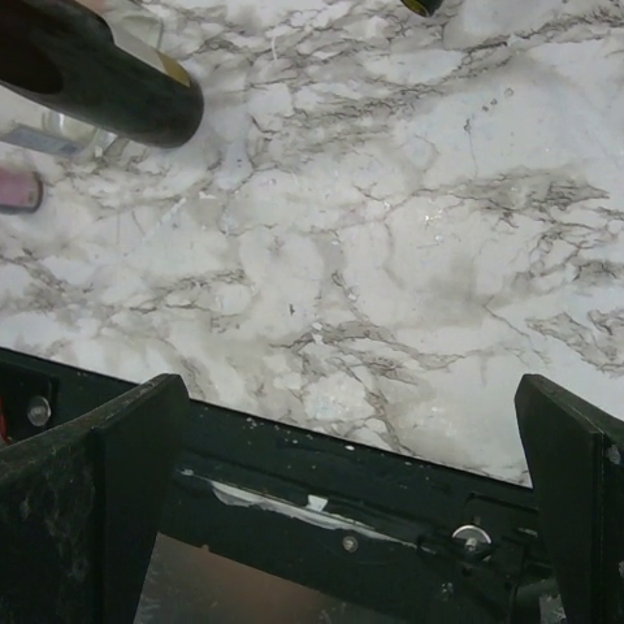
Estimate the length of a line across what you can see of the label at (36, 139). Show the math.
Real span ≈ 5.7 cm
Edges: (9, 131), (76, 153)
Span in pixels = √((76 - 9)² + (153 - 131)²) = 71 px
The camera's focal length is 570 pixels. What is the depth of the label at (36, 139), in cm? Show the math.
Distance from the camera = focal length × real span / span in pixels = 570 × 5.7 / 71 = 45.8 cm
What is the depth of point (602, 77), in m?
0.376
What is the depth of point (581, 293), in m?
0.382
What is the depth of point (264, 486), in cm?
46.8
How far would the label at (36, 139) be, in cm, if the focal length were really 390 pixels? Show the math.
Distance from the camera = focal length × real span / span in pixels = 390 × 5.7 / 71 = 31.3 cm
